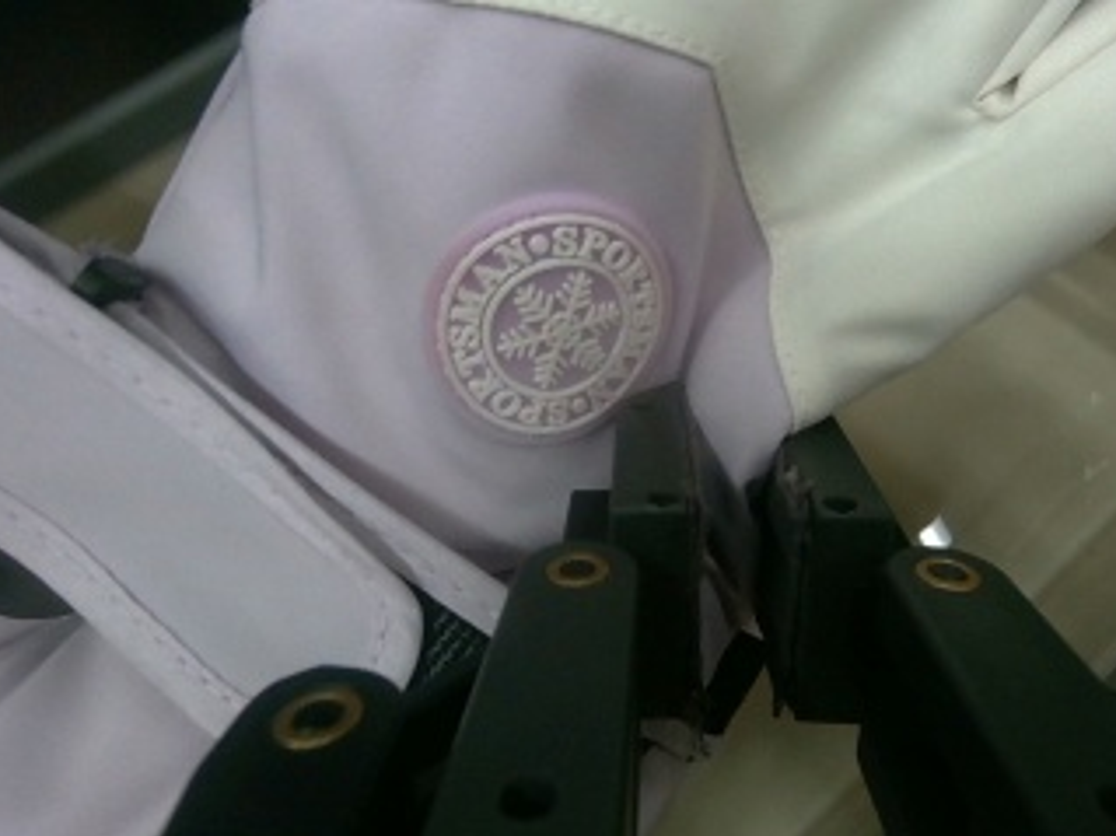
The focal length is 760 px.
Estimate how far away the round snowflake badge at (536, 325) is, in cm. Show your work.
Real size ≈ 2.5 cm
Opposite edges: (439, 325), (662, 325)
Size in pixels = 662 - 439 = 223 px
Distance from the camera = focal length * real size / size in pixels = 760 * 2.5 / 223 = 8.5 cm
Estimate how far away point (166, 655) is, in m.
0.08
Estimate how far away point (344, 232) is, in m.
0.08
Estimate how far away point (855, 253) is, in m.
0.09
